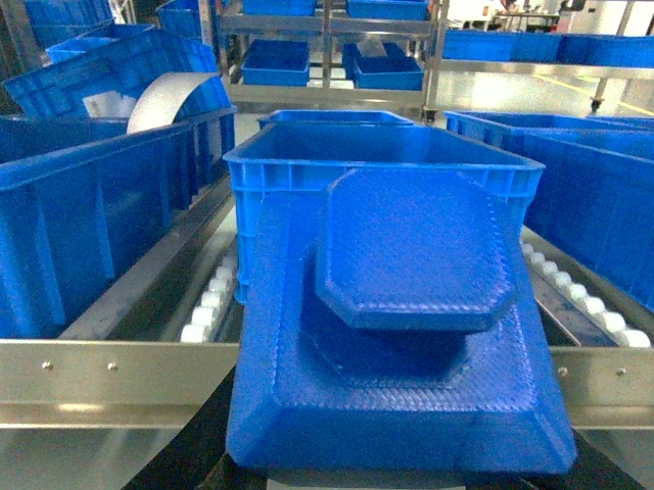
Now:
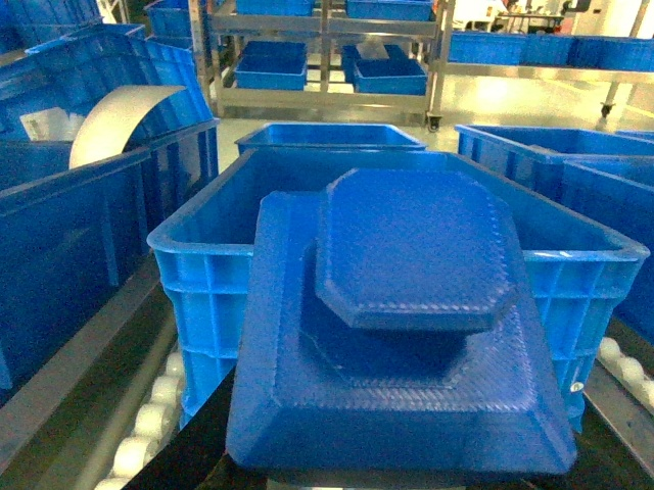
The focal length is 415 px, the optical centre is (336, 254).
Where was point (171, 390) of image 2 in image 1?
[222, 286]
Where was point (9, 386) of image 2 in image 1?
[112, 276]
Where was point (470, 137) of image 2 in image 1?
[455, 120]
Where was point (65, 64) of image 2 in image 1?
[122, 56]
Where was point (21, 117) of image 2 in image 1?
[84, 99]
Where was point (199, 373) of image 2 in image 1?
[251, 252]
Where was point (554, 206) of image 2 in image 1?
[497, 150]
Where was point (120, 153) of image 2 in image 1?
[169, 123]
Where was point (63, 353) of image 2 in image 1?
[143, 260]
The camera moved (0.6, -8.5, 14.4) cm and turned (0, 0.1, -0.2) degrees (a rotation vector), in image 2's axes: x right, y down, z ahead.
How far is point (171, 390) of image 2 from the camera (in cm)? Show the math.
In image 1: (222, 286)
Lens distortion: small
Corrected for the turn = (222, 286) rotated by (0, -0.1, 0.2) degrees = (221, 286)
Shift in y = 286 - 390 = -104 px
Pixels from centre = 286 - 254 = 32 px
Depth = (focal length * move down - pixels from centre * move ahead) / shift = (415 * (-8.5) - 32 * 14.4) / (-104) = (-3527.5 - 460.8) / (-104) = -3988.3 / (-104) = 38.3 cm
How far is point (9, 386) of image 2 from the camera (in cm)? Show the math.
In image 1: (112, 276)
Lens distortion: small
Corrected for the turn = (112, 276) rotated by (0, -0.1, 0.2) degrees = (111, 275)
Shift in y = 275 - 386 = -111 px
Pixels from centre = 275 - 254 = 21 px
Depth = (focal length * move down - pixels from centre * move ahead) / shift = (415 * (-8.5) - 21 * 14.4) / (-111) = (-3527.5 - 302.4) / (-111) = -3829.9 / (-111) = 34.5 cm
